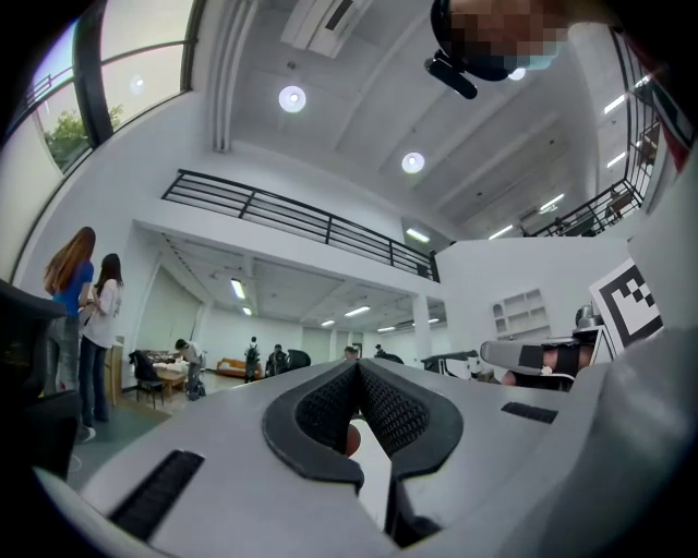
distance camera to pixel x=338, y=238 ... 3.1 m
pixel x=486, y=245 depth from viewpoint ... 3.0 m
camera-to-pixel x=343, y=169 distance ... 3.7 m
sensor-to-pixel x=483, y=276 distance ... 2.9 m
